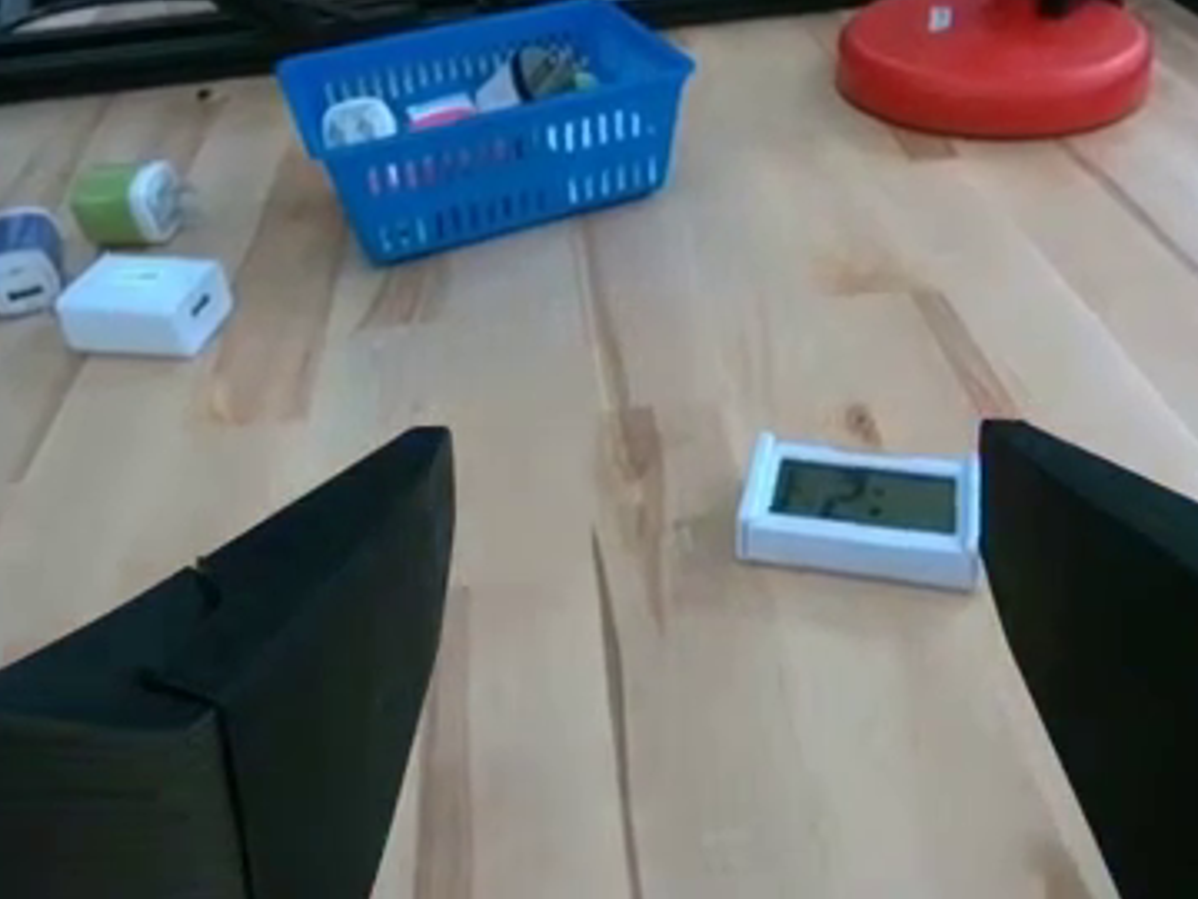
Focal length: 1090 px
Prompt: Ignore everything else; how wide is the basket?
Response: 13.7 centimetres

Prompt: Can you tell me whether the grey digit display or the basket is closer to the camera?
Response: the grey digit display

